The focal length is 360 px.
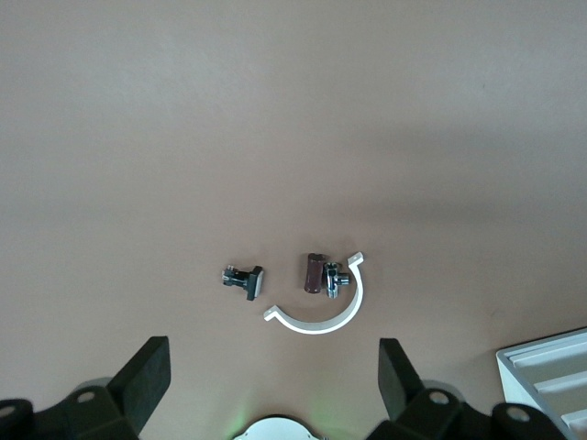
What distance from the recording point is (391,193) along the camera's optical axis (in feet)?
1.827

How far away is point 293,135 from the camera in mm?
531

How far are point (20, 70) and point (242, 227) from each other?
1.278 ft

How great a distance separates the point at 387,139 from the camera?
0.530 metres

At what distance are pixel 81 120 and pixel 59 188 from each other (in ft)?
0.388

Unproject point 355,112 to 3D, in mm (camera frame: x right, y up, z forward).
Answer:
(86, 163, 519)

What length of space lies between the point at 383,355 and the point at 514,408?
0.165 feet

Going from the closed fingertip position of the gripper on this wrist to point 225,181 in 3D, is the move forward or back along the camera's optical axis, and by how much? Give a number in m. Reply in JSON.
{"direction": "forward", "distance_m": 0.391}

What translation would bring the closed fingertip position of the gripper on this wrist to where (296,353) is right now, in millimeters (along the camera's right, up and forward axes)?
(11, -178, 493)

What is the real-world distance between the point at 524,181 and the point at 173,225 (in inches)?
22.01

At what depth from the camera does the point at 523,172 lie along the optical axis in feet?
1.782

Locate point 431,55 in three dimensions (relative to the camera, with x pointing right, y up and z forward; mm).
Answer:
(188, 235, 492)

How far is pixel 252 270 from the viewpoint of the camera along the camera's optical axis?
598 mm

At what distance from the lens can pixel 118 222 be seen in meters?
0.580

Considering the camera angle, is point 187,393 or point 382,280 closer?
point 382,280

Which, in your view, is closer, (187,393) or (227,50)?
(227,50)

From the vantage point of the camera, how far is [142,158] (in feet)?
1.787

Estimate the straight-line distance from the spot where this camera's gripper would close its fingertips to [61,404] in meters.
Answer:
0.085

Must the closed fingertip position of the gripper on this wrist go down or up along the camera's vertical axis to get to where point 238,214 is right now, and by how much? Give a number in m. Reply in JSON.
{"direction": "up", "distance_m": 0.078}

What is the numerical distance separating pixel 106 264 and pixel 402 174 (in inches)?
20.15

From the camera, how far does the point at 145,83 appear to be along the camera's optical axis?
20.07 inches

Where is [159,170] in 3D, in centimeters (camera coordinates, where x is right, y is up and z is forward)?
(-21.3, 8.4, 55.1)

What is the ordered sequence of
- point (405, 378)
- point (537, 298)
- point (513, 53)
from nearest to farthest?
point (405, 378)
point (513, 53)
point (537, 298)

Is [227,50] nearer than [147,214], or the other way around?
[227,50]

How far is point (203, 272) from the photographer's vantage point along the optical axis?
60.7 cm

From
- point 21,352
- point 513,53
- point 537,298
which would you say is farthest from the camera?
point 21,352

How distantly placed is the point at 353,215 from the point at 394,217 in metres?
0.066
